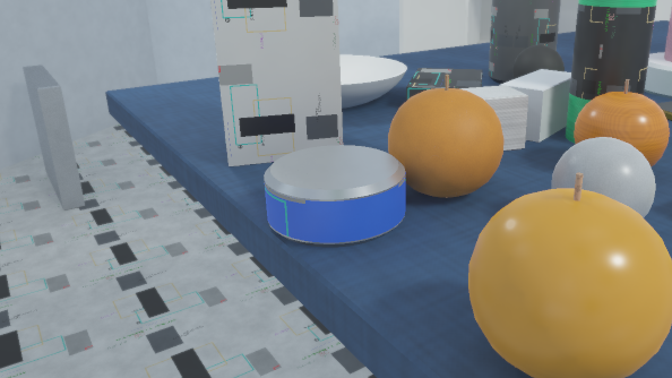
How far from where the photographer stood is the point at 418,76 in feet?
2.07

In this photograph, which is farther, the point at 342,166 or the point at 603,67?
the point at 603,67

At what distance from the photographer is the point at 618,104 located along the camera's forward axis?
1.259ft

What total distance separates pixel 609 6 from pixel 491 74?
0.921 ft

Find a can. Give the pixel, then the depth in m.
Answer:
(335, 195), 0.317 m

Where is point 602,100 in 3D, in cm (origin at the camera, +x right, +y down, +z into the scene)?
(18.9, -6.3, 39.5)

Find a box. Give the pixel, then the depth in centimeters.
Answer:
(275, 39), 43.0 centimeters

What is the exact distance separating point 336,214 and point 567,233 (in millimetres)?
149

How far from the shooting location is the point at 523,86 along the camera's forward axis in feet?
1.58

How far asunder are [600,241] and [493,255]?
37mm

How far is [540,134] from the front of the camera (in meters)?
0.48

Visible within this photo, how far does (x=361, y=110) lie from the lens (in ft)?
1.98

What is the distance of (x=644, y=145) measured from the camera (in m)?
0.38

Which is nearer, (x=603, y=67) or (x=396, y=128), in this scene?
(x=396, y=128)

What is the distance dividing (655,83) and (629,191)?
401 millimetres

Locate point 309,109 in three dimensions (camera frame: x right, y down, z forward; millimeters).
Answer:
(-20, -62, 455)

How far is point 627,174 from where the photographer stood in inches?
11.61

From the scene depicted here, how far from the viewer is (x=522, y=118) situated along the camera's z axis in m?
0.46
